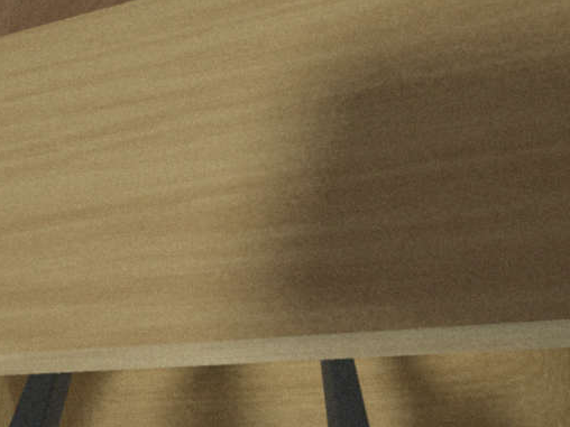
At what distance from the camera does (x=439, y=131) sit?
55mm

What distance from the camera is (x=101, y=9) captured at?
0.09 m

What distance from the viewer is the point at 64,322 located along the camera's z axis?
51mm

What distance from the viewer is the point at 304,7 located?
7.5cm

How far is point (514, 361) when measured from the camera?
18.1cm

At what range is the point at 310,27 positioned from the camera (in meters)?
0.07

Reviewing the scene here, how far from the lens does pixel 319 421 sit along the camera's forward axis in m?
0.18

